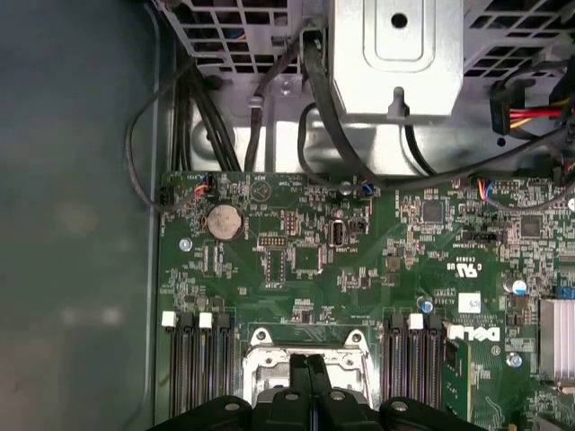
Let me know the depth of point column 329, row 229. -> ~20.9 cm
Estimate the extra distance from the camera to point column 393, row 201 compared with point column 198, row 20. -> ~4.7 cm
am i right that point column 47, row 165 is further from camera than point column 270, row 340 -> no
